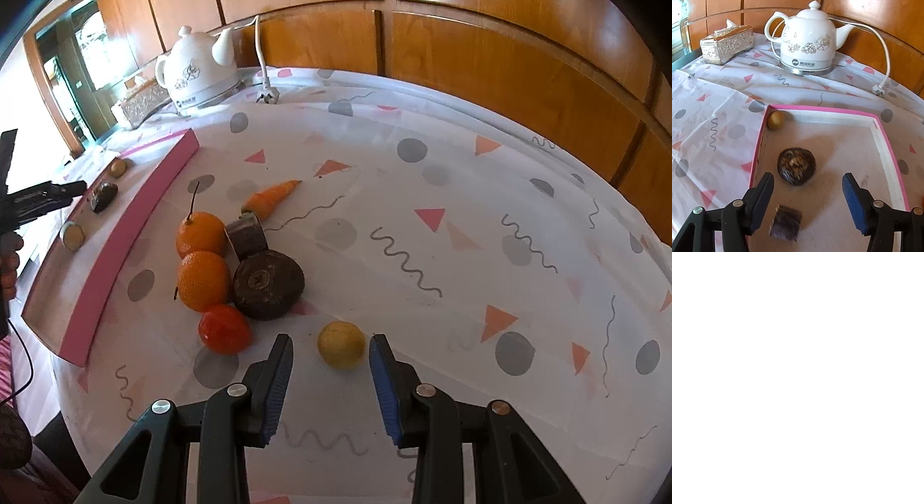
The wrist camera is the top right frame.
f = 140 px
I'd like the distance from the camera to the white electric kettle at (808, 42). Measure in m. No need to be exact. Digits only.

0.27

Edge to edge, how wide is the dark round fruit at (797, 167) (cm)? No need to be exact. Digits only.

5

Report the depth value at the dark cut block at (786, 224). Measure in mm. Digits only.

111

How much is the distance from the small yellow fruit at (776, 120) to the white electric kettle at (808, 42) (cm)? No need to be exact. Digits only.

21

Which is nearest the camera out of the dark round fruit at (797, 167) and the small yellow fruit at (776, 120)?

dark round fruit

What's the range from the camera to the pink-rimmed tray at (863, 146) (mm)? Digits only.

222

